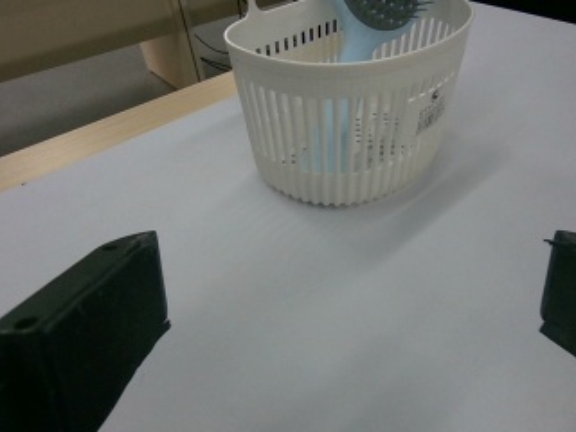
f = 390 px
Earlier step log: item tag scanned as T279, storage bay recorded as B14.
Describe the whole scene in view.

A white slotted plastic basket holding a light blue hairbrush stands on a pale tabletop with a wooden edge. Two dark gripper fingers reach in from the left and right sides. Behind the table there is a grey floor and some wooden furniture.

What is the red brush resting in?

The brush is light blue rather than red, and it is resting in a white plastic basket.

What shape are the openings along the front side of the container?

They are long, narrow vertical slots.

Pick the nearer of the basket seen at (350,112) and the spot at pixel (54,166).

basket seen at (350,112)

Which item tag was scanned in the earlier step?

The item tag scanned was T279.

